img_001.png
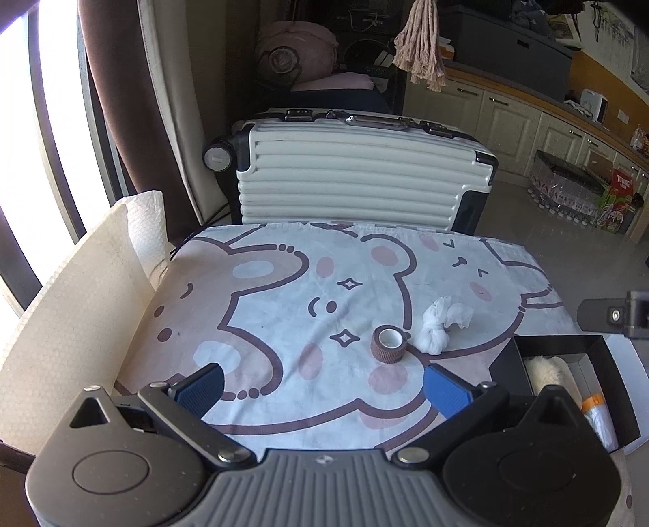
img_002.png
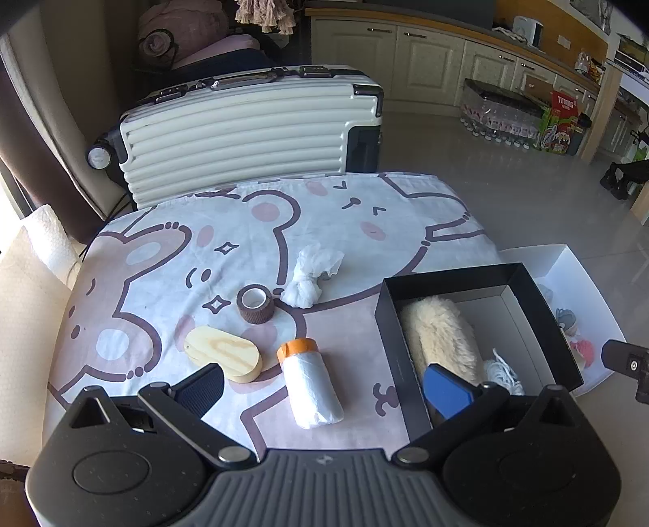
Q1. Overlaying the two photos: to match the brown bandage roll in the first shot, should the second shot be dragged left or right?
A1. right

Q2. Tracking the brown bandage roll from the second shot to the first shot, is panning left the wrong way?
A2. yes

